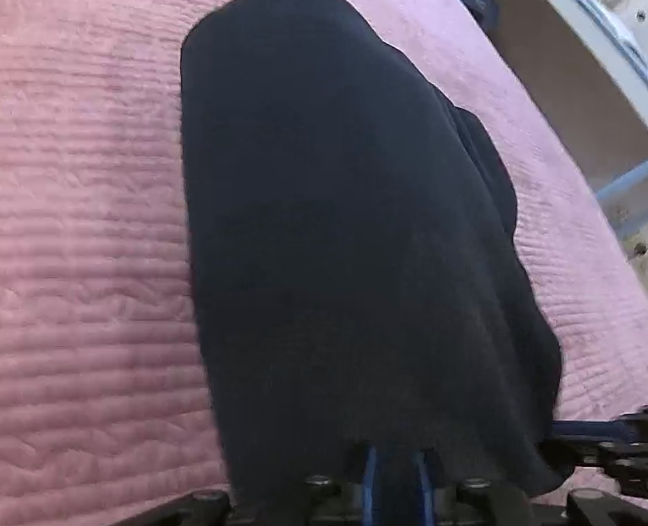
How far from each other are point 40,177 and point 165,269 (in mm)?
82

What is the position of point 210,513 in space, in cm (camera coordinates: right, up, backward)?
(-2.2, -4.4, -8.6)

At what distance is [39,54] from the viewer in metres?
0.276

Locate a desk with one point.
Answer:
(571, 6)

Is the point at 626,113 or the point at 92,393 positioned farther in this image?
the point at 626,113

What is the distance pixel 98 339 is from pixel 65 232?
0.182 ft

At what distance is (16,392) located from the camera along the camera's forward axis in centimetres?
17.1

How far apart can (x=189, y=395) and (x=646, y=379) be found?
534 millimetres

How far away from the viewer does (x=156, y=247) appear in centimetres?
24.7

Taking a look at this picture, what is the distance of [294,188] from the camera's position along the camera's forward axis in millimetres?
216

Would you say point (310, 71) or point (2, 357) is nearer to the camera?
point (2, 357)

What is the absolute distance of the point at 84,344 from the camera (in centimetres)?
20.0

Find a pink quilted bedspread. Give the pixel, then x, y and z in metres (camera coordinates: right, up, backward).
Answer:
(12,232), at (-0.143, 0.019, -0.205)

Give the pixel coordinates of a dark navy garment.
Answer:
(344, 232)

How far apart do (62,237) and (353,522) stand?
192mm

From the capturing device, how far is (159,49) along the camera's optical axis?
342mm

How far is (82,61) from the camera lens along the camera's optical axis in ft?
0.965

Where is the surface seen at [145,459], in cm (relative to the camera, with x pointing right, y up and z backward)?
(-7.4, -7.5, -18.8)

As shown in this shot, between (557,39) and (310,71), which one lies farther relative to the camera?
(557,39)

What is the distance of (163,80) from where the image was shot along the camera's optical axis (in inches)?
12.78
